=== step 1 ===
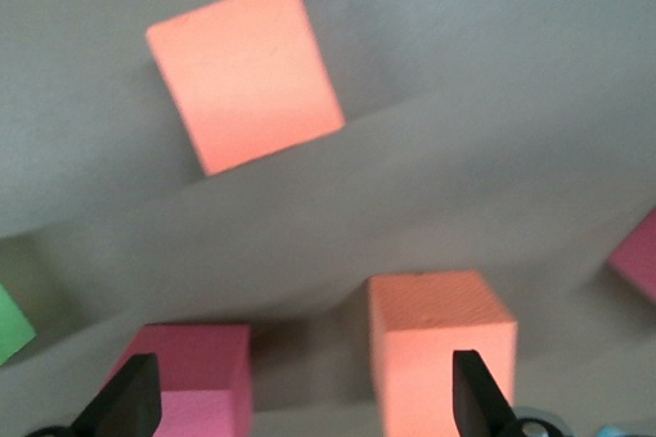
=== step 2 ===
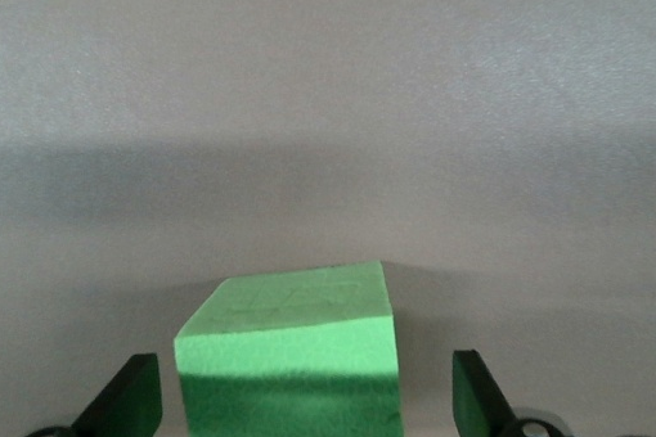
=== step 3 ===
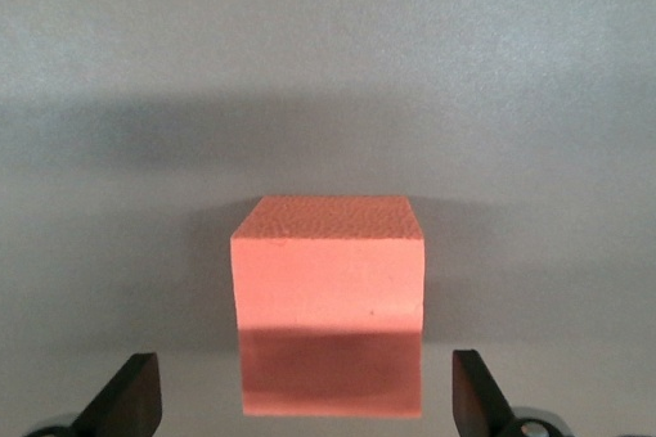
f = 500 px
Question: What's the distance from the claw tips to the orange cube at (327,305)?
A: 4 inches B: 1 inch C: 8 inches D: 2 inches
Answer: B

